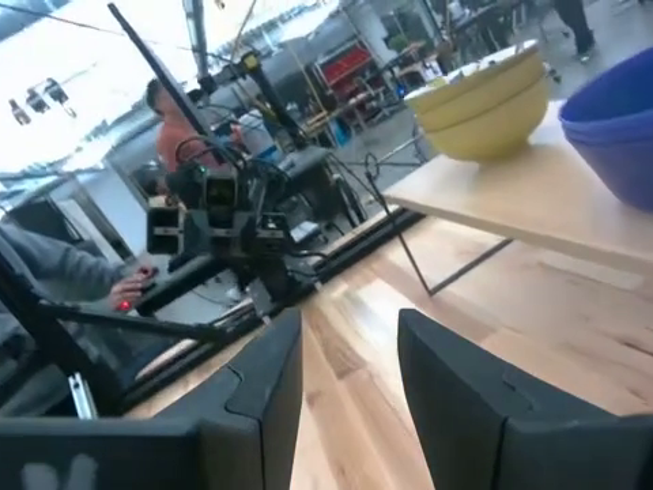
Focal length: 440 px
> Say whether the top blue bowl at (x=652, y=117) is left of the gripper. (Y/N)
N.
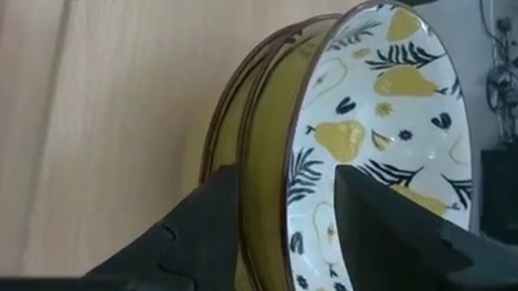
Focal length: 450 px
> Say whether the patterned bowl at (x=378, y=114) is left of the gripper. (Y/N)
N.
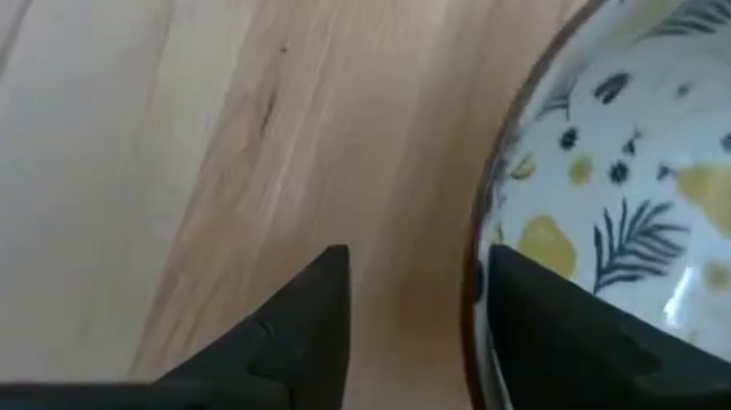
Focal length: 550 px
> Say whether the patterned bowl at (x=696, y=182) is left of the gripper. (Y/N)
N.
